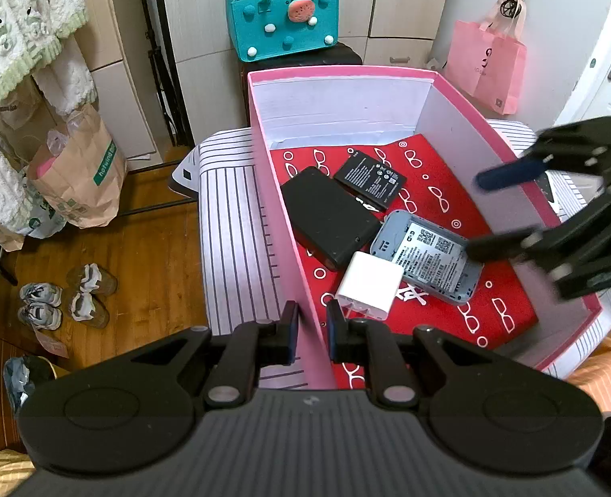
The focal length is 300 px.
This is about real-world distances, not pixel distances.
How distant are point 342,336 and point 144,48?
1.250m

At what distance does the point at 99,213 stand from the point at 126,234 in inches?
9.03

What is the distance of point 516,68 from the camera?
627mm

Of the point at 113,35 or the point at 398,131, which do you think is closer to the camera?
the point at 398,131

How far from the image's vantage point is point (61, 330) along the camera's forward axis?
824 millimetres

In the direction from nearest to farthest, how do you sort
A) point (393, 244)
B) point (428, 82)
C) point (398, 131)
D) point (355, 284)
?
point (355, 284) < point (393, 244) < point (428, 82) < point (398, 131)

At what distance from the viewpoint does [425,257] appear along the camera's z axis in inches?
9.73

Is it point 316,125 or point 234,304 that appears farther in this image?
point 316,125

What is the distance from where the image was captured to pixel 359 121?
0.310 metres

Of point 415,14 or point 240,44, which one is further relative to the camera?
point 415,14

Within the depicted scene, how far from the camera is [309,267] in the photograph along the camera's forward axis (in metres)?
0.253

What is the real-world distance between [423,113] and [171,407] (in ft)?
1.195

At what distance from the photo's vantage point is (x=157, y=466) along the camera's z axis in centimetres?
3.8

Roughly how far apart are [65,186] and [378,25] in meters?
1.198

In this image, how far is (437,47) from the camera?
3.287ft

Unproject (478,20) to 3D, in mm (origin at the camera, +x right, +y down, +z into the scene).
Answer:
(647, -844, 729)

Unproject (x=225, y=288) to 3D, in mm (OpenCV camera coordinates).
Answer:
(-69, 34, 251)

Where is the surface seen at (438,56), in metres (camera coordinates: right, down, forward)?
(0.581, -0.833, 1.023)

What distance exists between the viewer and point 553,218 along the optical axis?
0.577ft

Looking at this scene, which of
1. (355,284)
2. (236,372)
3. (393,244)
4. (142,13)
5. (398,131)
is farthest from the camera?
(142,13)

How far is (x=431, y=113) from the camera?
0.298 m

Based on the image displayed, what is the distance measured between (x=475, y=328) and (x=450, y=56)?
42.83 inches

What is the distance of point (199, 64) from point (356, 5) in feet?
1.889
